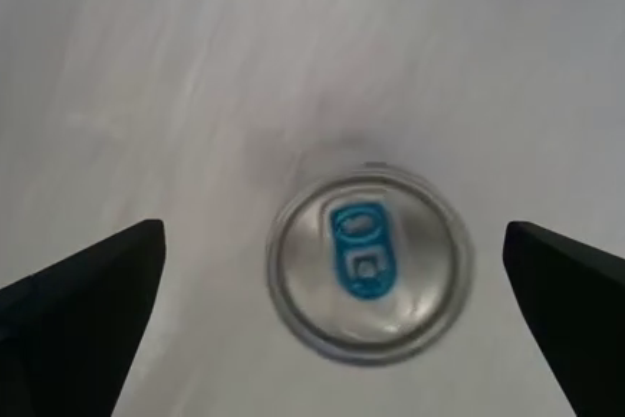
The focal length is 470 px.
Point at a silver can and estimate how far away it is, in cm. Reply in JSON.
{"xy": [368, 242], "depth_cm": 26.1}
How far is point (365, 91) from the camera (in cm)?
25.1
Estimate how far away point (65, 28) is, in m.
0.263
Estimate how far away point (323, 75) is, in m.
0.252
